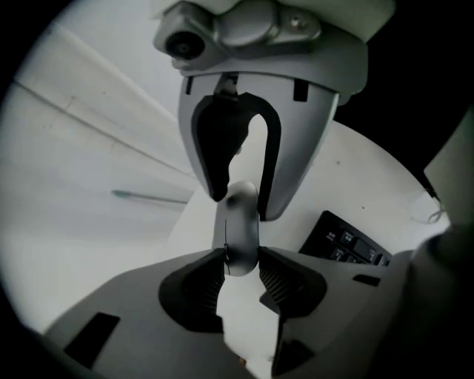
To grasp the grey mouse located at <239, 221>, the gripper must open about 1.8 inches.
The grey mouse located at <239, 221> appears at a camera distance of 4.2 inches.
